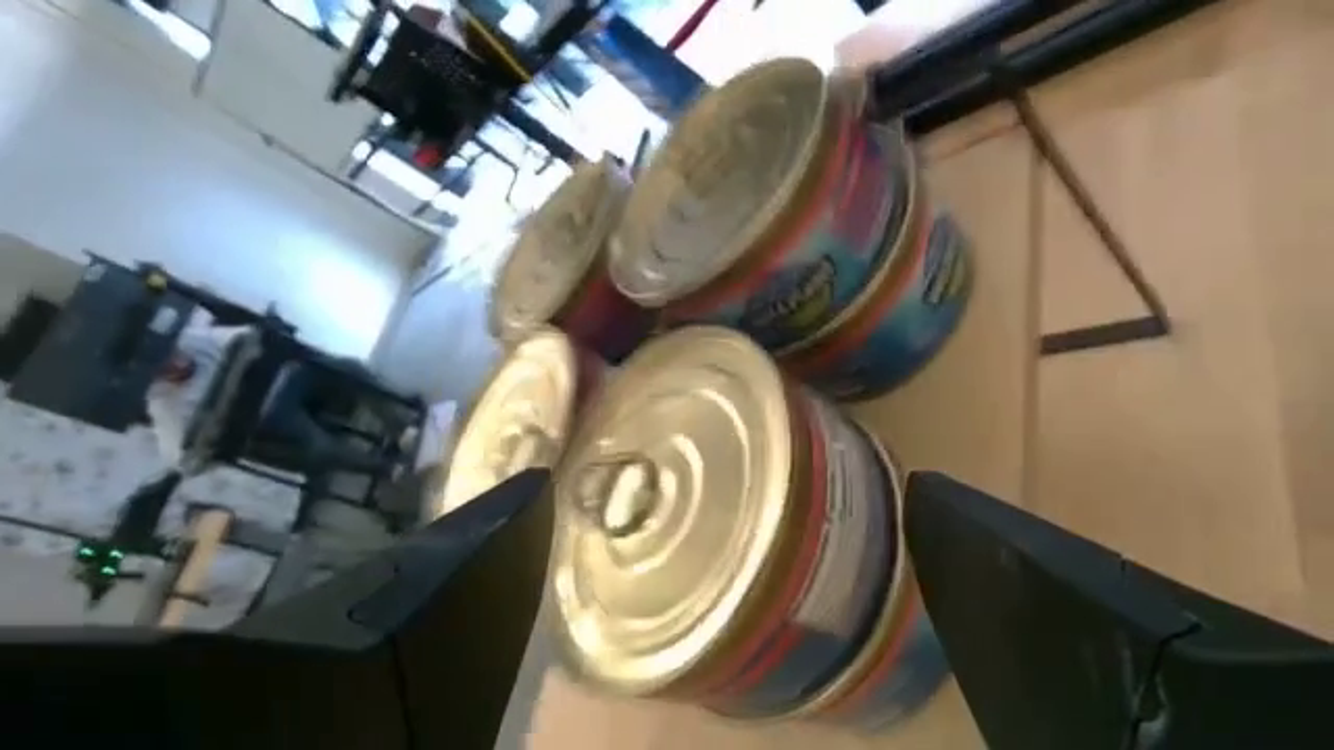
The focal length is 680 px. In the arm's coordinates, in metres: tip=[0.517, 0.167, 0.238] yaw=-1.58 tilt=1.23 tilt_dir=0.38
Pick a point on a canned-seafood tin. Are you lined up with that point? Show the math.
Canned-seafood tin: pixel (724, 559)
Spot straight below the gripper: (1212, 747)
Gap right in the picture ~ -0.024 m
Gap up in the picture ~ 0.006 m
Picture right, in the arm's axes = (cos(yaw), sin(yaw)) = (cos(-1.58), sin(-1.58)) = (-0.009, -1.000)
Picture up, in the arm's axes = (-sin(yaw), cos(yaw)) = (1.000, -0.009)
Move = gap right * picture right + gap up * picture up = -0.024 * (-0.009, -1.000) + 0.006 * (1.000, -0.009) = (0.006, 0.024) m
New position = tip + move = (0.517, 0.167) + (0.006, 0.024) = (0.523, 0.191) m
Length of the move = sqrt(0.006**2 + 0.024**2) = 0.025 m
Lined up (within 0.02 m)? 0.025 >= 0.02, so no
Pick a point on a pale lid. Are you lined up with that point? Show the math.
Pale lid: pixel (674, 476)
Spot straight below the gripper: (1212, 747)
Gap right in the picture ~ -0.036 m
Gap up in the picture ~ 0.031 m
Picture right, in the arm's axes = (cos(yaw), sin(yaw)) = (cos(-1.58), sin(-1.58)) = (-0.009, -1.000)
Picture up, in the arm's axes = (-sin(yaw), cos(yaw)) = (1.000, -0.009)
Move = gap right * picture right + gap up * picture up = -0.036 * (-0.009, -1.000) + 0.031 * (1.000, -0.009) = (0.031, 0.036) m
New position = tip + move = (0.517, 0.167) + (0.031, 0.036) = (0.548, 0.203) m
Length of the move = sqrt(0.031**2 + 0.036**2) = 0.048 m
Lined up (within 0.02 m)? 0.048 >= 0.02, so no
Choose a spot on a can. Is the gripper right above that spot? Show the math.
Can: pixel (766, 207)
Spot straight below the gripper: (1212, 747)
Gap right in the picture ~ 0.005 m, ignoring height (the point only appears left of the landing spot because of the viewpoint)
Gap up in the picture ~ 0.088 m
Picture right, in the arm's axes = (cos(yaw), sin(yaw)) = (cos(-1.58), sin(-1.58)) = (-0.009, -1.000)
Picture up, in the arm's axes = (-sin(yaw), cos(yaw)) = (1.000, -0.009)
Move = gap right * picture right + gap up * picture up = 0.005 * (-0.009, -1.000) + 0.088 * (1.000, -0.009) = (0.088, -0.006) m
New position = tip + move = (0.517, 0.167) + (0.088, -0.006) = (0.605, 0.161) m
Length of the move = sqrt(0.088**2 + (-0.006)**2) = 0.088 m
Lined up (within 0.02 m)? 0.088 >= 0.02, so no
